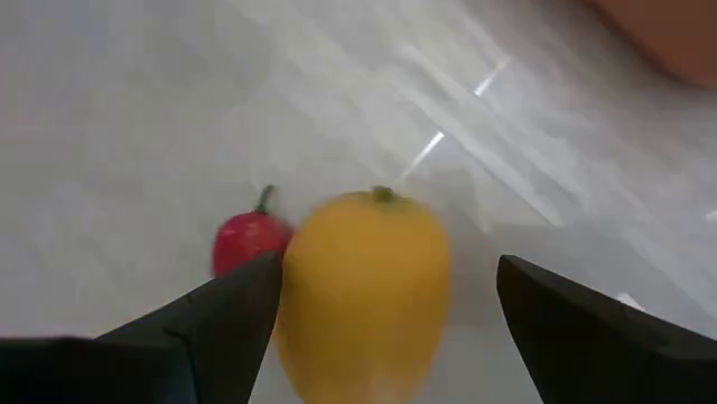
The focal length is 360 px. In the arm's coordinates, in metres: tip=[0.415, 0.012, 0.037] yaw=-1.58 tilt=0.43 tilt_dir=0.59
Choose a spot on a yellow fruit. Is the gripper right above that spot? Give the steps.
Yellow fruit: at (364, 306)
Going straight down, the gripper lands at: (396, 267)
Gap right in the image: about -0.007 m
Gap up in the image: about -0.010 m
Image right, in the arm's axes = (cos(yaw), sin(yaw)) = (cos(-1.58), sin(-1.58)) = (-0.009, -1.000)
Image up, in the arm's axes = (-sin(yaw), cos(yaw)) = (1.000, -0.009)
Move = gap right * image right + gap up * image up = -0.007 * (-0.009, -1.000) + (-0.010) * (1.000, -0.009) = (-0.010, 0.007) m
New position = tip + move = (0.415, 0.012) + (-0.010, 0.007) = (0.405, 0.019) m
Distance to move = sqrt((-0.010)^2 + 0.007^2) = 0.012 m
Lined up (within 0.02 m)? 0.012 < 0.02, so yes
